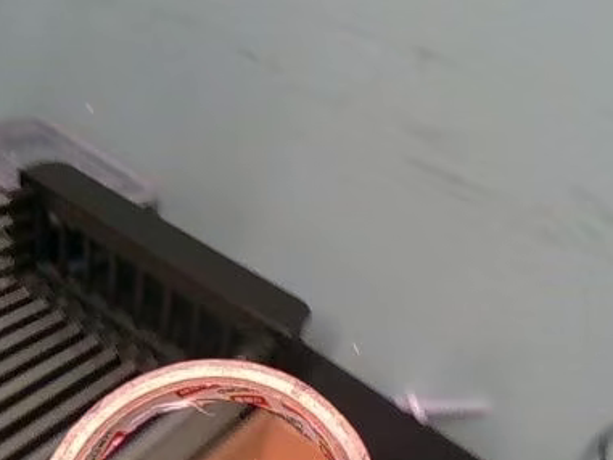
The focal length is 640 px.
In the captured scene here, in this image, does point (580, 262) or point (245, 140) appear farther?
point (245, 140)

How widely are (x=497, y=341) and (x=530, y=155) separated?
11.6 centimetres

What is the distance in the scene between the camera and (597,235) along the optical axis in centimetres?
32.8

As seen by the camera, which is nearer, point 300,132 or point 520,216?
point 520,216

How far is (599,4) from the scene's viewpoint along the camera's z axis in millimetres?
300

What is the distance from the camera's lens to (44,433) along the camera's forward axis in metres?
0.338

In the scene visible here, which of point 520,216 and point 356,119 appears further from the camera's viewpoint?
point 356,119

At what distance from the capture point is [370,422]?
0.411 m

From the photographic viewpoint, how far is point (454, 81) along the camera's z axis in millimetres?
352

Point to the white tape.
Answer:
[201, 380]

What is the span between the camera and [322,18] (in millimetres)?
391

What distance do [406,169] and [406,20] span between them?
8.4cm

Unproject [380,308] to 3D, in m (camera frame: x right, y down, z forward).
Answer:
(0.050, 0.053, 0.425)

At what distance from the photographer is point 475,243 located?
0.370 metres

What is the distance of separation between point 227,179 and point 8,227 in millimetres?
150

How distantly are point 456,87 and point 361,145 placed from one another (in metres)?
0.072

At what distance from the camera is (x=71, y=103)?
1.847 feet

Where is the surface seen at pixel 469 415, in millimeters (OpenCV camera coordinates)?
(108, 123, 405)
